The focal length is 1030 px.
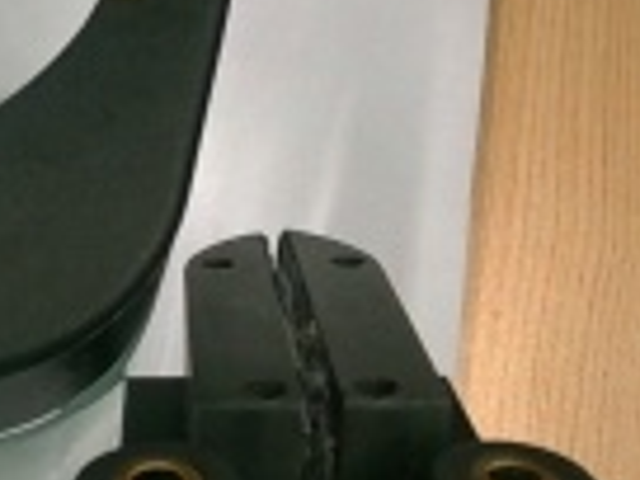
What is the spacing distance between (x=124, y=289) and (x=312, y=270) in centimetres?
2.5

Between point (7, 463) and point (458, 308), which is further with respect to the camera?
point (458, 308)

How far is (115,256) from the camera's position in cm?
6.5

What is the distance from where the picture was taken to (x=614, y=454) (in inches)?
7.01

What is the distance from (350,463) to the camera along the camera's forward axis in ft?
0.211

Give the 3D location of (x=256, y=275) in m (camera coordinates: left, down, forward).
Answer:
(0.006, 0.003, 0.087)

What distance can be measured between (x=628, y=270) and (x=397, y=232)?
53mm

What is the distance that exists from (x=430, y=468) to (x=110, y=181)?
28 millimetres

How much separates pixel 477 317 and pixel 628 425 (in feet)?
0.105

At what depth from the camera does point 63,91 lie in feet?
0.231

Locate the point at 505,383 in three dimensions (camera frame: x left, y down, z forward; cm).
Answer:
(-3.1, 2.5, 17.6)

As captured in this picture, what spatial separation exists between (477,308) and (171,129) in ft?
0.393

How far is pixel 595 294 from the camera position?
193 mm

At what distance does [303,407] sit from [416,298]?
0.102 meters

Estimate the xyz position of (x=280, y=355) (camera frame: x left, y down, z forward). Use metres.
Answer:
(0.003, 0.008, 0.071)

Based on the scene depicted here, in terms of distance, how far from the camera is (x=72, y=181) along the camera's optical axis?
0.067 metres

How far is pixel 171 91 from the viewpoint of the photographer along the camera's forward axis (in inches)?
2.85

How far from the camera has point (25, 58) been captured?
167 millimetres

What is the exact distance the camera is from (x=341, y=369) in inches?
2.67
